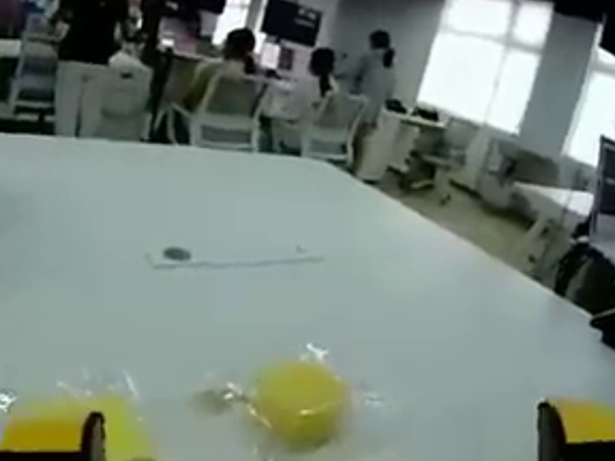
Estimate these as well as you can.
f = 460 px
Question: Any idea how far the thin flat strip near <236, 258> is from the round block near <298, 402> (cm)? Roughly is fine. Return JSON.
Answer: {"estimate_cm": 34}

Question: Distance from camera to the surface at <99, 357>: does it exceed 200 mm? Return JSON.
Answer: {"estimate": true}

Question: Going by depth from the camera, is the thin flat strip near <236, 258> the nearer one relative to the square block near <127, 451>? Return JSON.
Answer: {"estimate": false}

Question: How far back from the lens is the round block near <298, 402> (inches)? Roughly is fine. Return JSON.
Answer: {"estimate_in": 14}

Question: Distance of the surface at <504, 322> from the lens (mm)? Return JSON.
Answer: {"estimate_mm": 683}

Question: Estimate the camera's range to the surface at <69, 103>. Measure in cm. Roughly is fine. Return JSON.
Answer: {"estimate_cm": 254}

